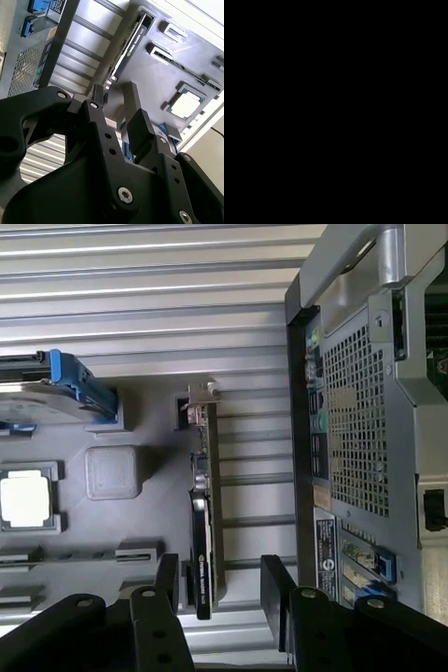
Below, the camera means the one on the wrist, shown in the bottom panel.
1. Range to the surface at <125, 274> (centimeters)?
33.3 cm
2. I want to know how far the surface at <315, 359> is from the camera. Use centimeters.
30.3 cm
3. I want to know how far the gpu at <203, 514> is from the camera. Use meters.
0.261 m
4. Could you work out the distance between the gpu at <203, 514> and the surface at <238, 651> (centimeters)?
16.8 cm
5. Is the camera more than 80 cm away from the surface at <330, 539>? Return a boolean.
false
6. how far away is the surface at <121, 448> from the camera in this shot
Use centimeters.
19.4 cm
